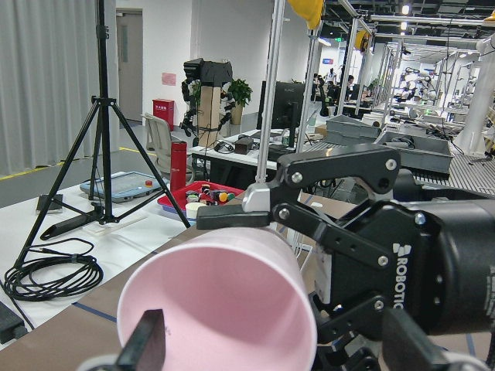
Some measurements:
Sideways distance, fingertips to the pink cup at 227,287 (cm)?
Left: 2.5 centimetres
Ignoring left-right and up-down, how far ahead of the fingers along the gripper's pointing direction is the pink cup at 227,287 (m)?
0.046 metres
